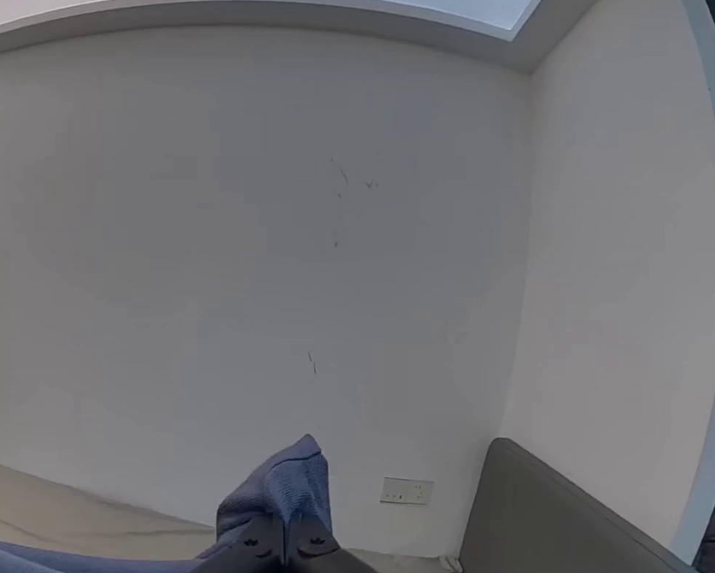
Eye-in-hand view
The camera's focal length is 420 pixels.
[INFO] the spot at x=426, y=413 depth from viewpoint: 1.32 metres
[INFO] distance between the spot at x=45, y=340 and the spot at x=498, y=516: 1.67 metres
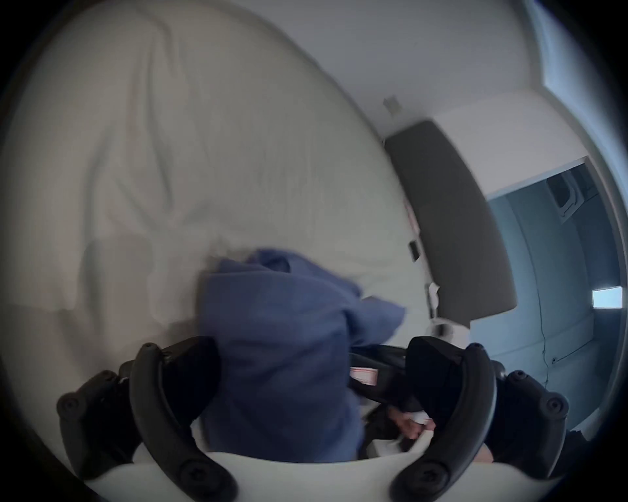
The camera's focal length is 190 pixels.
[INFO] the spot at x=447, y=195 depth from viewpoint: 0.89 metres
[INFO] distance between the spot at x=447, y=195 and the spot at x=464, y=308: 0.66 metres
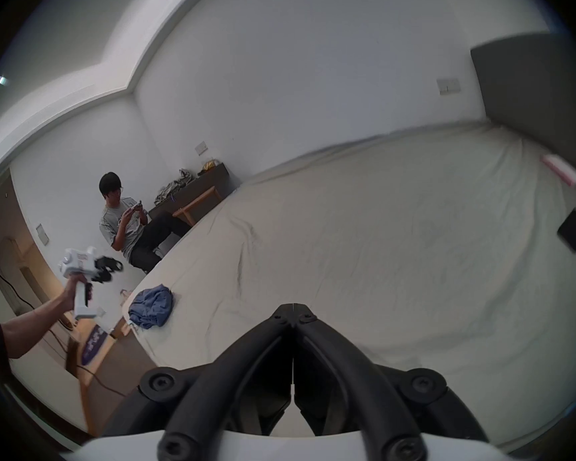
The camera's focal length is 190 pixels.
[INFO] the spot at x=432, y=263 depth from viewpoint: 0.28 metres
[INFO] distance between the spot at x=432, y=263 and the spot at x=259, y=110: 1.51 metres
